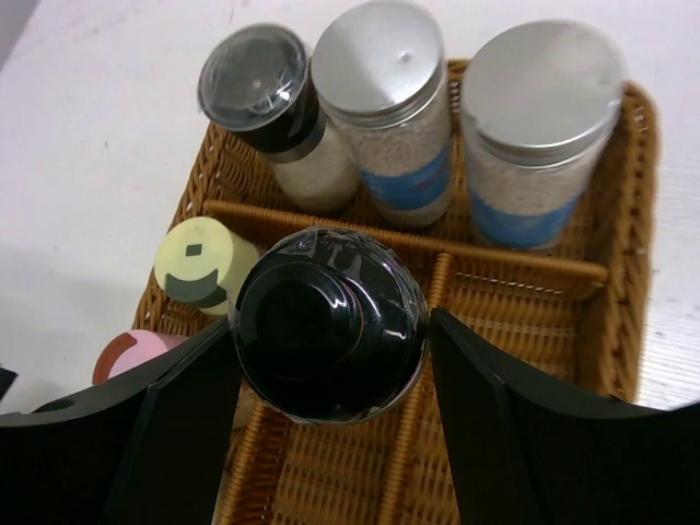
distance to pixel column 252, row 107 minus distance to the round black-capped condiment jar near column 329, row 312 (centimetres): 11
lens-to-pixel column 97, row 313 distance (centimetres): 37
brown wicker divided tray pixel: column 640, row 251
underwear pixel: underwear not visible
